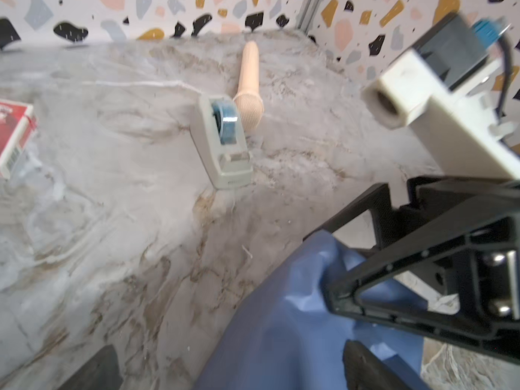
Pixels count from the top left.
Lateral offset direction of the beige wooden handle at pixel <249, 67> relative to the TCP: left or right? right
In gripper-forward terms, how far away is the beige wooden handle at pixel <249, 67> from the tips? 430 millimetres
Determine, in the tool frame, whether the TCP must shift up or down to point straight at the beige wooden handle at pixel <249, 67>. up
